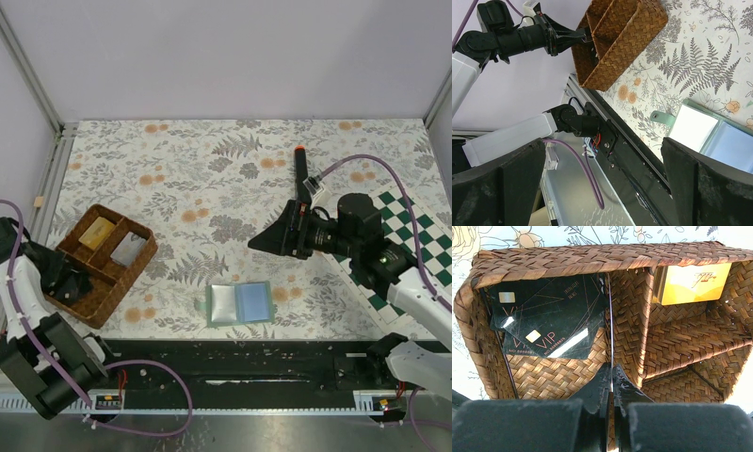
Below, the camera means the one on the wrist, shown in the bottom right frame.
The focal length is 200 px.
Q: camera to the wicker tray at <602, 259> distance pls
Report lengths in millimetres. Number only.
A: 123
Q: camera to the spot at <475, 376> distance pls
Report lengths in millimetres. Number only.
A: 205
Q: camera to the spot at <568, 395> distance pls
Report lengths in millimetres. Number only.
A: 258
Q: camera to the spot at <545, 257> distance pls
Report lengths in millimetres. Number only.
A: 132
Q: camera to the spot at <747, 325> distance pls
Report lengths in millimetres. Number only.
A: 221
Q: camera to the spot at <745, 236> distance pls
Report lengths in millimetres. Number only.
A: 240
